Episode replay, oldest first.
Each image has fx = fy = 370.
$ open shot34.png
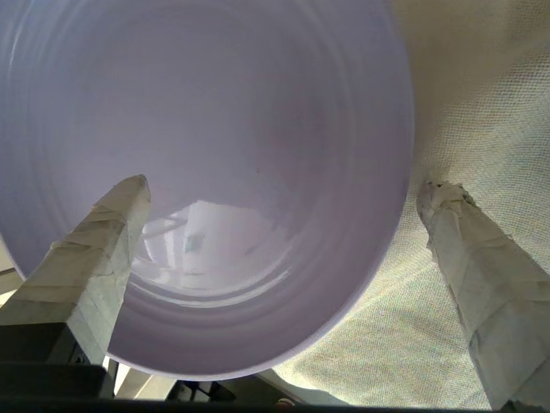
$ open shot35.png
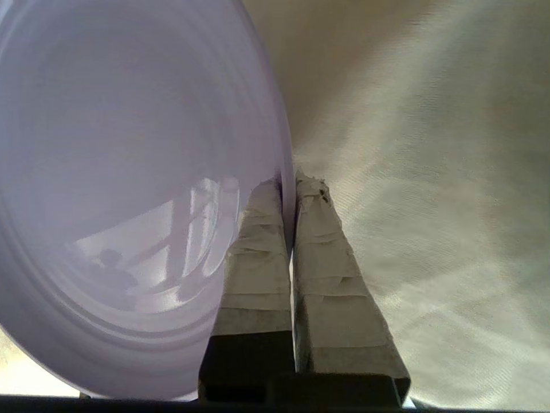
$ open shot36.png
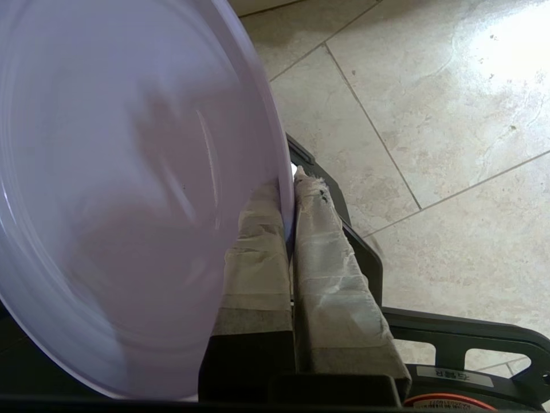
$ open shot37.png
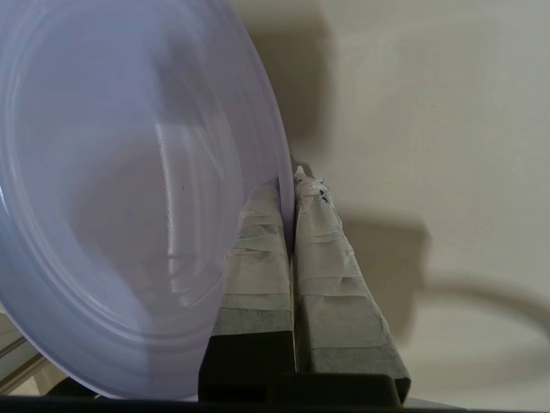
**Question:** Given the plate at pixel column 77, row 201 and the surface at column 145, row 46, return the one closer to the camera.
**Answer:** the surface at column 145, row 46

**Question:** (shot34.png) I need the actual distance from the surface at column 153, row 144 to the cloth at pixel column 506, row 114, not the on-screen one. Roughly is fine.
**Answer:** about 124 millimetres

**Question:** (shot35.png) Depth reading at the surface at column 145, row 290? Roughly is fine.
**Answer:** about 186 millimetres

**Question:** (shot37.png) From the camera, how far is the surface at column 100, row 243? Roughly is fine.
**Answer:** about 205 millimetres

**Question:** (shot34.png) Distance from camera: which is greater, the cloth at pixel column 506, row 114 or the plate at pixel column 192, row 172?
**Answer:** the plate

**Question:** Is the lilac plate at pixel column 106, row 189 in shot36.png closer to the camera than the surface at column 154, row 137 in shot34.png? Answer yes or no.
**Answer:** no

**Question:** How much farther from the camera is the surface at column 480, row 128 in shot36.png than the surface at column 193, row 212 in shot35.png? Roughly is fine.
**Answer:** 419 millimetres

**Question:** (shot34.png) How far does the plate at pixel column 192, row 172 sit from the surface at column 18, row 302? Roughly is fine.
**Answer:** about 83 millimetres

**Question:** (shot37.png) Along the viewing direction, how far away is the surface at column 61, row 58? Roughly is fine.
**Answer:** about 175 millimetres

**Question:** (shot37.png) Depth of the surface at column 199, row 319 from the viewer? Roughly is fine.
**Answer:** about 189 millimetres

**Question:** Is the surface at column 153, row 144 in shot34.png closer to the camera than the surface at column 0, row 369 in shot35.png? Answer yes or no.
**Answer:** yes

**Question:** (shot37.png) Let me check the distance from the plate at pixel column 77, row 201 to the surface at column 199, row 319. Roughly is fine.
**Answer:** about 95 millimetres

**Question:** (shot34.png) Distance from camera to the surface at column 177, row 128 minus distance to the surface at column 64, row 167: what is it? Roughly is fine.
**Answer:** about -22 millimetres

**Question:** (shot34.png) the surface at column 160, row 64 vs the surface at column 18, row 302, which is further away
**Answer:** the surface at column 160, row 64

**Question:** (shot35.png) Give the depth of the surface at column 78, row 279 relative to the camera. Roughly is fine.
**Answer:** about 193 millimetres

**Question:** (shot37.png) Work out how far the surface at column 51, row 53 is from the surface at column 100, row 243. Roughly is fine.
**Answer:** about 101 millimetres

